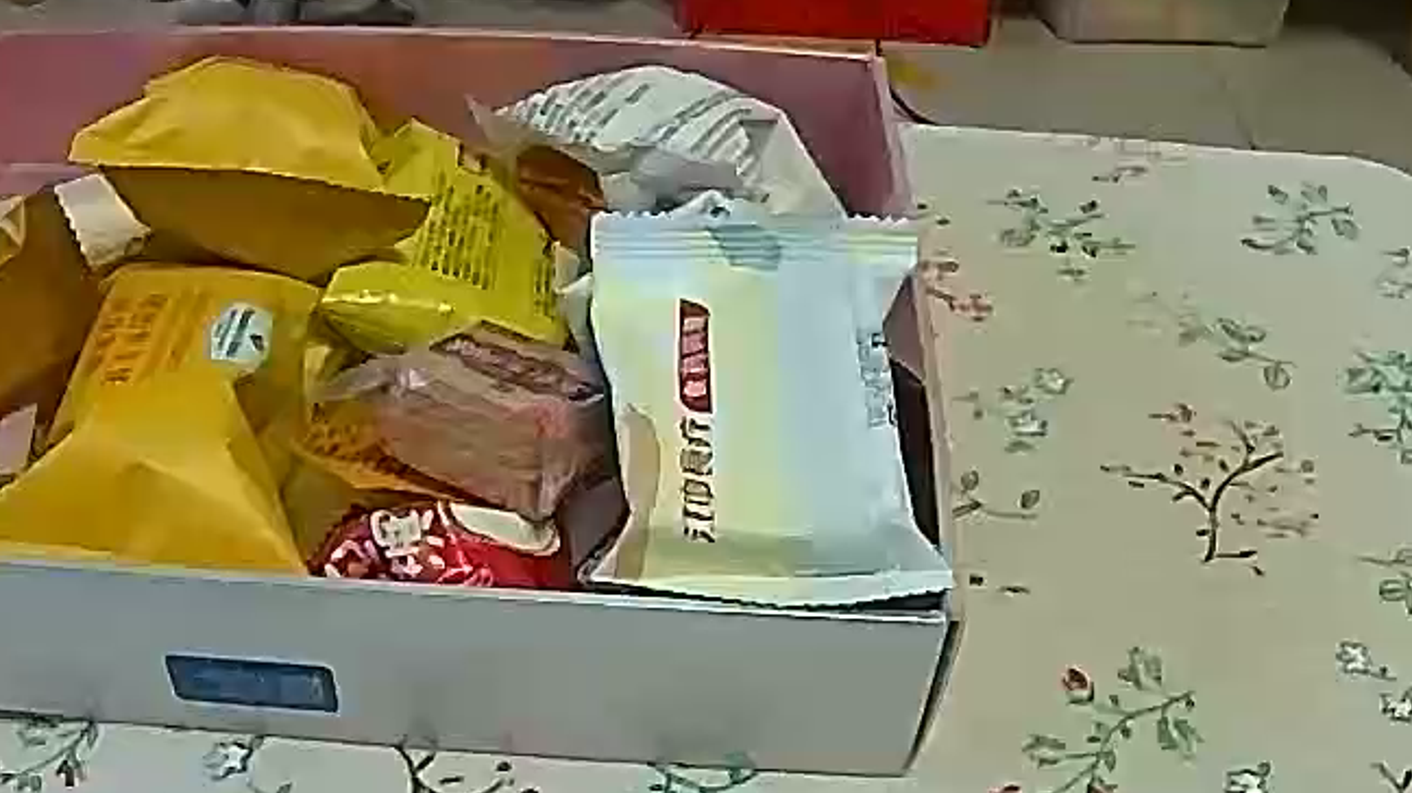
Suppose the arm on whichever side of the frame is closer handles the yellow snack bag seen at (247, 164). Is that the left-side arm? Yes.
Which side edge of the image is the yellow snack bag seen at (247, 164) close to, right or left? Left.
